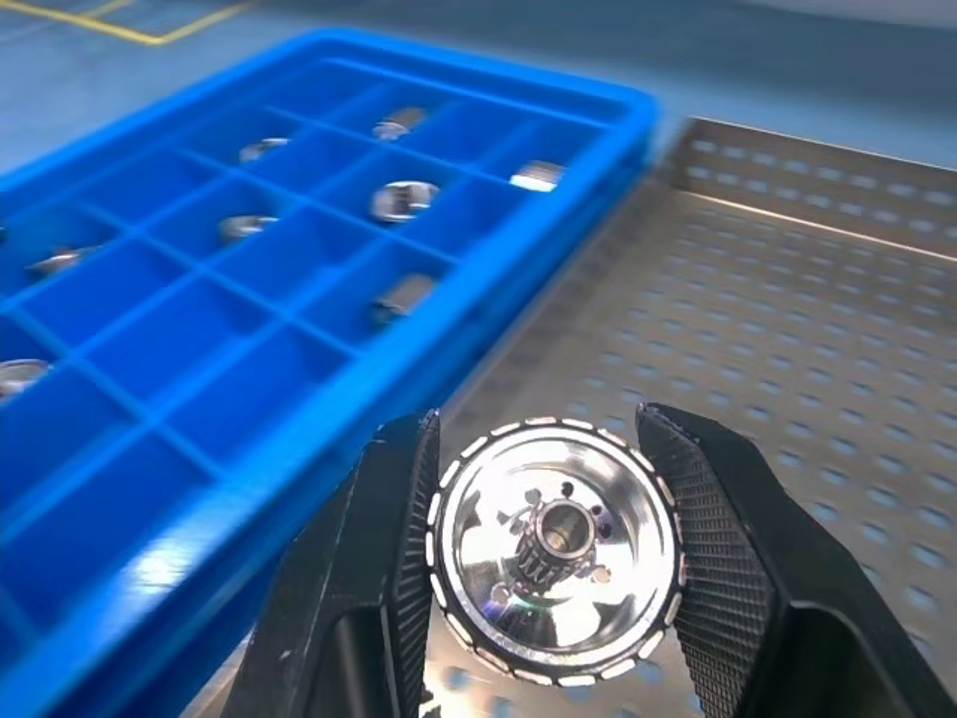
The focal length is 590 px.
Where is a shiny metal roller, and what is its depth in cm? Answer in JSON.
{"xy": [507, 507], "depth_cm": 8.7}
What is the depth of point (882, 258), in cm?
28.7
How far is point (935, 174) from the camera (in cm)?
26.8
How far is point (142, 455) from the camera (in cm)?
19.2
